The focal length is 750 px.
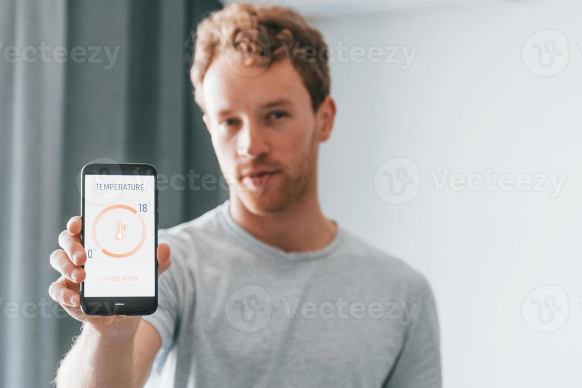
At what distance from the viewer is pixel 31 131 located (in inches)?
61.6

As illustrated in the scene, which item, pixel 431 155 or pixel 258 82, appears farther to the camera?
pixel 431 155

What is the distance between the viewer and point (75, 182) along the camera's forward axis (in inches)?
65.6

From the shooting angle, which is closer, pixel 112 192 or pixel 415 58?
pixel 112 192

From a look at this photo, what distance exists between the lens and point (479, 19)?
187 centimetres

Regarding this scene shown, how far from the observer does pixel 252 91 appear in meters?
1.17

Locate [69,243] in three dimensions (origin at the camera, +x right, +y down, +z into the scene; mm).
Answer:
(-241, 54, 815)

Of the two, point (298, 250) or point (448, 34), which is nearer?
point (298, 250)

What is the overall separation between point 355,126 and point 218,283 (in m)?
1.01

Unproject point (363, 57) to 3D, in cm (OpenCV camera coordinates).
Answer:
(19, -37, 203)

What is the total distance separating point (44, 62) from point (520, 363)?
1279mm

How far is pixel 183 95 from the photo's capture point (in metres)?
1.96

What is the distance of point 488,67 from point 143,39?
853 millimetres

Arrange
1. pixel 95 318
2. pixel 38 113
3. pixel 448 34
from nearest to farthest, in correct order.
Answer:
pixel 95 318 → pixel 38 113 → pixel 448 34

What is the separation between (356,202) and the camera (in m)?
2.05

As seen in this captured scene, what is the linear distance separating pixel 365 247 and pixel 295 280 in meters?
0.16

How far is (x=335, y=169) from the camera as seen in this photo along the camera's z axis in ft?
6.85

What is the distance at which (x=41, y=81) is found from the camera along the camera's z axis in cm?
159

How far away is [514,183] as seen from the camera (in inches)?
71.5

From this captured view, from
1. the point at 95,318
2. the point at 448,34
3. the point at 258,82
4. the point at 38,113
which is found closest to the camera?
the point at 95,318

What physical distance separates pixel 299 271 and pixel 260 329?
120 mm

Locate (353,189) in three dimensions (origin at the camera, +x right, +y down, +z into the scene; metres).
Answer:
(0.17, -0.01, 2.06)

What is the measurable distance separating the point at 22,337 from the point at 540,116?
1.26m
